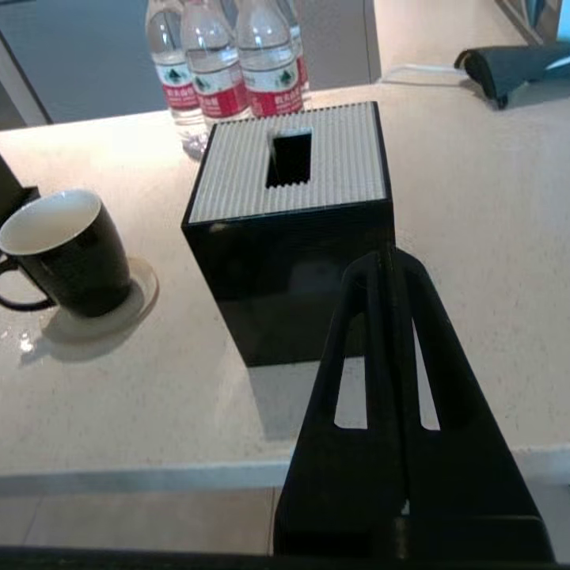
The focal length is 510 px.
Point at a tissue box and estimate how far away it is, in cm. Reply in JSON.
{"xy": [290, 222], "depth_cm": 30.2}
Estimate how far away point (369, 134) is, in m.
0.337
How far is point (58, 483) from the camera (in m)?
0.389
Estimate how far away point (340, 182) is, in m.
0.304
